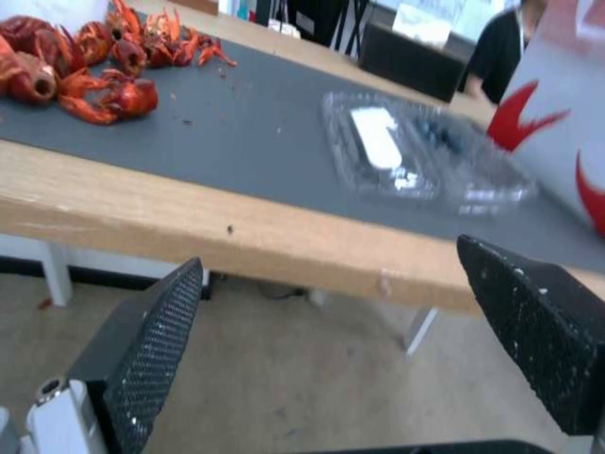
The spot at pixel x=539, y=43 closer than the spot at pixel x=246, y=331? -> yes
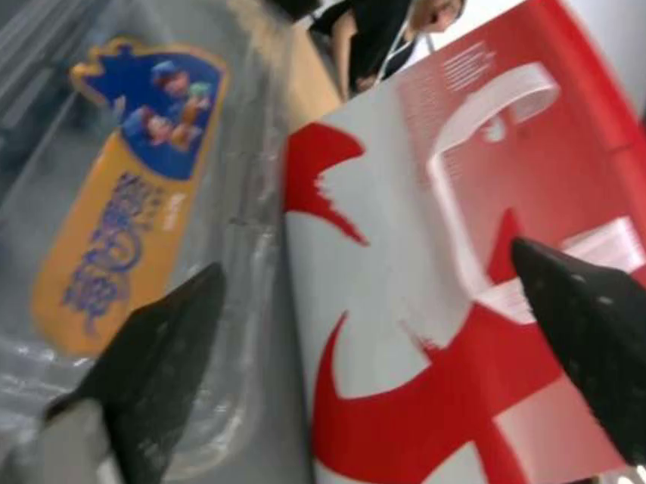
The spot at pixel x=545, y=422 closer than the spot at pixel x=476, y=148? -> yes
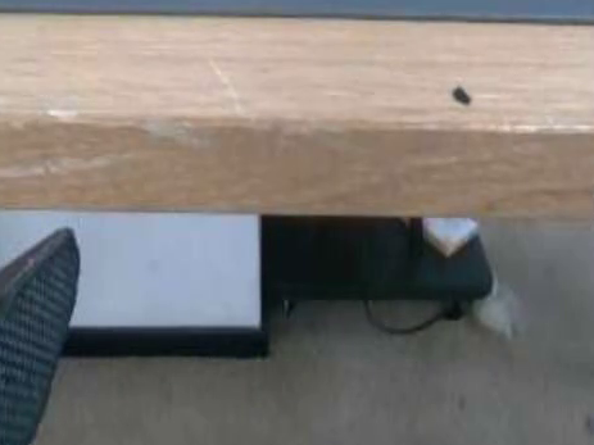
The spot at pixel x=357, y=378 closer than the spot at pixel x=19, y=58? -> no
